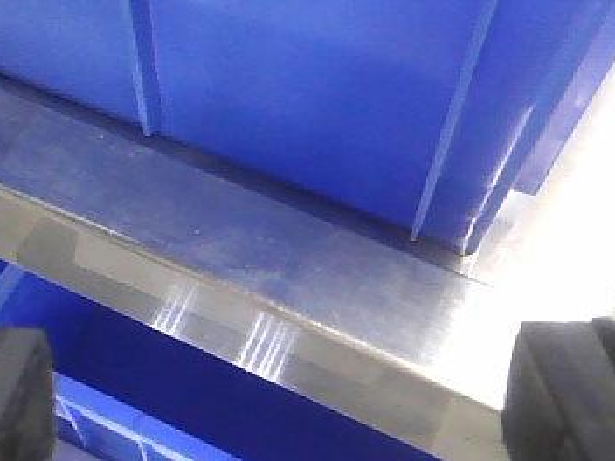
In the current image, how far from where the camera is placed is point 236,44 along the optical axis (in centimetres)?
25.5

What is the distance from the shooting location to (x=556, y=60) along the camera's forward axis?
0.214 meters

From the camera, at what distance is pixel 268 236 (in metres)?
0.282

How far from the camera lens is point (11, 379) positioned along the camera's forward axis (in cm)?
10.0

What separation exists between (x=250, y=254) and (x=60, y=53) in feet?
0.323

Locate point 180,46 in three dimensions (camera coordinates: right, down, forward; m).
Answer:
(-0.040, -0.058, 0.267)

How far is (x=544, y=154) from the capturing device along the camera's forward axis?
10.81 inches

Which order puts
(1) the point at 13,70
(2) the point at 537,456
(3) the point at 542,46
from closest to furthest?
1. (2) the point at 537,456
2. (3) the point at 542,46
3. (1) the point at 13,70

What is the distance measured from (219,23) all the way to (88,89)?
0.255 feet

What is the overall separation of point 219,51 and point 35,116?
0.265ft

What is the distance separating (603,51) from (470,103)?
0.117 ft

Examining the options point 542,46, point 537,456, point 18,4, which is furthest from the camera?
point 18,4

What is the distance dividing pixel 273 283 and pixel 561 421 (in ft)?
0.589

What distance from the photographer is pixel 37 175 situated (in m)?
0.289

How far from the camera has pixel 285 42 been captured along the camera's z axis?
0.246 m

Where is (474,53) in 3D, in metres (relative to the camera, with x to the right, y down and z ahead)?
(0.042, -0.045, 0.216)

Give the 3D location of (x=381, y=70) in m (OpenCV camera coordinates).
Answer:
(0.021, -0.045, 0.239)

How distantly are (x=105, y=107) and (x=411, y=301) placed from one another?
0.130 metres

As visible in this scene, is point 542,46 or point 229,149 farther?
point 229,149

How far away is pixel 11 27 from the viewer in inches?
11.64

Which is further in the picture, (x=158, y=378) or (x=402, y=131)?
(x=158, y=378)

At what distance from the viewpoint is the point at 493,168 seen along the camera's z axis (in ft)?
0.831

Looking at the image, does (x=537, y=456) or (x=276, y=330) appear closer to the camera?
(x=537, y=456)
